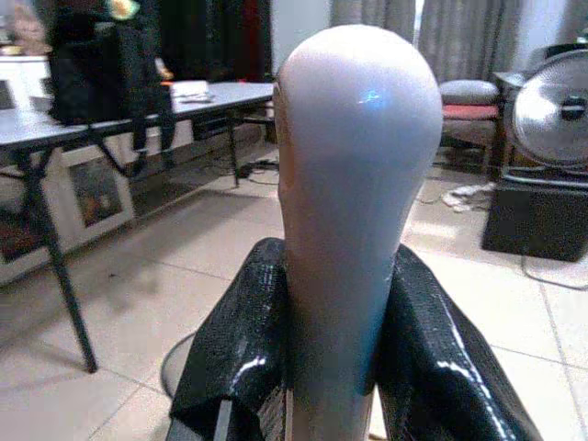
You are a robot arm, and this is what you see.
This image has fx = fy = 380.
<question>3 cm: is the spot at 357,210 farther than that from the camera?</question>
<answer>Yes</answer>
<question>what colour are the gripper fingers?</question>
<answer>The gripper fingers are black.</answer>
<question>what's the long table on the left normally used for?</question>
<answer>It's normally used for putting things on or working at.</answer>
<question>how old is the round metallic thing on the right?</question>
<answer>Can't tell its age from the photo.</answer>
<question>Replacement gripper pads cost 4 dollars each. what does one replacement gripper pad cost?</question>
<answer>4 dollars</answer>
